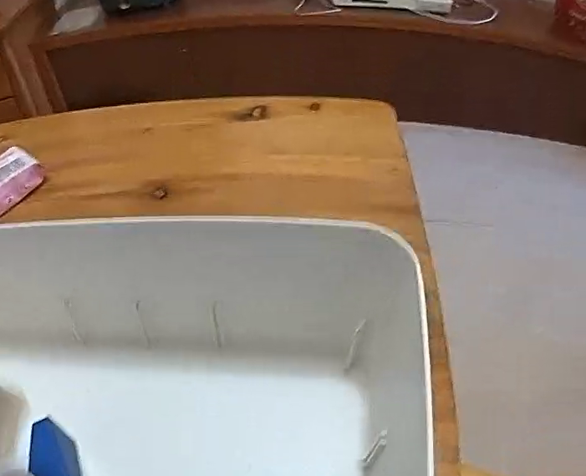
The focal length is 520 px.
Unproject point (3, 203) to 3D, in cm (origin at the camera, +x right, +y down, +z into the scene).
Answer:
(-21.0, -3.6, 34.1)

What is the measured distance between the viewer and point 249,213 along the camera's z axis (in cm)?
33.6

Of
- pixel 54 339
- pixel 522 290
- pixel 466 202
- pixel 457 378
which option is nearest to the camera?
pixel 54 339

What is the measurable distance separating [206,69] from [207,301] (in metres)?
1.306

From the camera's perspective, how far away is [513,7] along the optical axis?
4.743 feet

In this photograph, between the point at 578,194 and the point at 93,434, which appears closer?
the point at 93,434

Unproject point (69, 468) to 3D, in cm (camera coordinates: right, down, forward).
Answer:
(-9.7, 9.7, 19.3)

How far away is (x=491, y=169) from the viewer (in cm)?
143.4

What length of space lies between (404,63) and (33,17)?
105.5cm

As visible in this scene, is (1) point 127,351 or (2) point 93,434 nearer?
(2) point 93,434

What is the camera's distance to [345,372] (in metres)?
0.251

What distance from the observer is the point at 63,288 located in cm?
23.3

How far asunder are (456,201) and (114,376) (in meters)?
1.210

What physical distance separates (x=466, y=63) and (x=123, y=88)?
38.72 inches

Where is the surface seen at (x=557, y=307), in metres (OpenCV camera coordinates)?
(0.632, 0.129, 1.108)

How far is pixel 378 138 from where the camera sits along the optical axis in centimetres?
39.8

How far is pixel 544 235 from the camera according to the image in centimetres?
126.4

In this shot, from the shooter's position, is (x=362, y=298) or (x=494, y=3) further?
(x=494, y=3)

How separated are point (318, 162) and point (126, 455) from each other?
0.790ft

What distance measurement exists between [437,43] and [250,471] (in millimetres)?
1364

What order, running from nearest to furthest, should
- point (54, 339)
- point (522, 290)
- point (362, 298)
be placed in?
point (362, 298) → point (54, 339) → point (522, 290)

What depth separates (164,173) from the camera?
36.6cm

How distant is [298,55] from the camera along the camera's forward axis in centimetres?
138.3
